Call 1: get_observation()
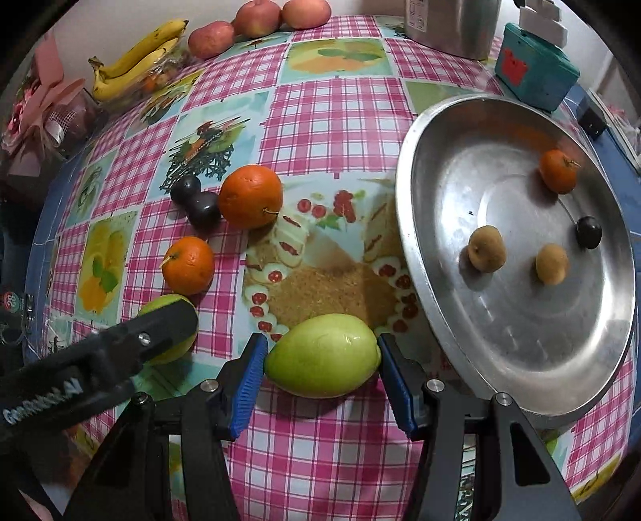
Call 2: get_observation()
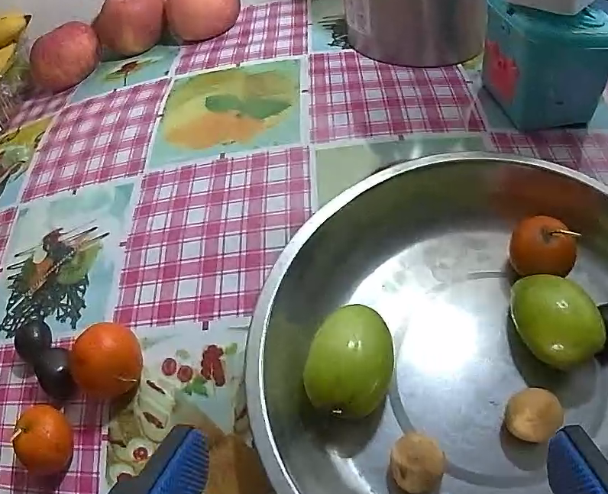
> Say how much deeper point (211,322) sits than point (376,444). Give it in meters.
0.051
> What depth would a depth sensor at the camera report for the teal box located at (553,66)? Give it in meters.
0.246
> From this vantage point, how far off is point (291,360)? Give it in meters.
0.208
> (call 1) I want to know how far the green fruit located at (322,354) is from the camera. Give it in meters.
0.095
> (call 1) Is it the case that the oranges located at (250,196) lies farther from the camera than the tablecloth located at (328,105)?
no
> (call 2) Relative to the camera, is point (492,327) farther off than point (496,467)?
yes
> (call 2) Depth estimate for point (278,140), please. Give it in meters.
0.321
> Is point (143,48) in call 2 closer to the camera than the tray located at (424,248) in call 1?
no
